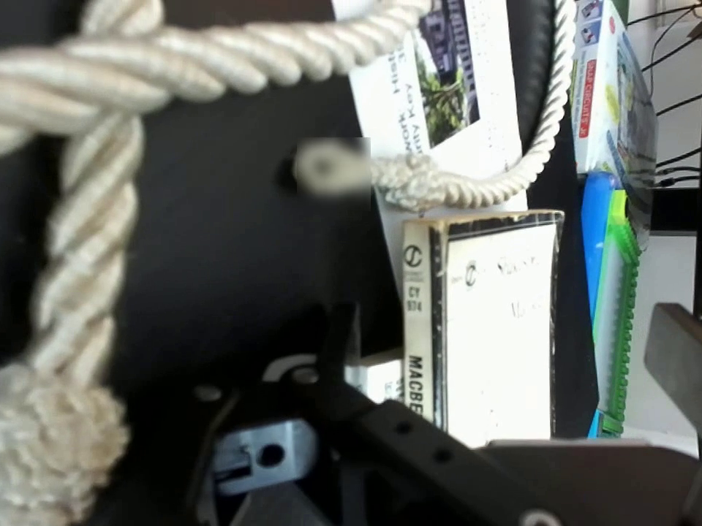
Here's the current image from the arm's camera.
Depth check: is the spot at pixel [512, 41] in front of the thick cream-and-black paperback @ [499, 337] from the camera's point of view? No
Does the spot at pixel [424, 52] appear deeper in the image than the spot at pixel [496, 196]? No
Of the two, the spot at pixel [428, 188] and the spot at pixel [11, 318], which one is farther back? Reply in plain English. Out of the spot at pixel [428, 188] and the spot at pixel [11, 318], the one further from the camera is the spot at pixel [428, 188].
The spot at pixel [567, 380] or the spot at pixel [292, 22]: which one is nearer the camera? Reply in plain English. From the camera's viewpoint, the closer of the spot at pixel [567, 380] and the spot at pixel [292, 22] is the spot at pixel [292, 22].
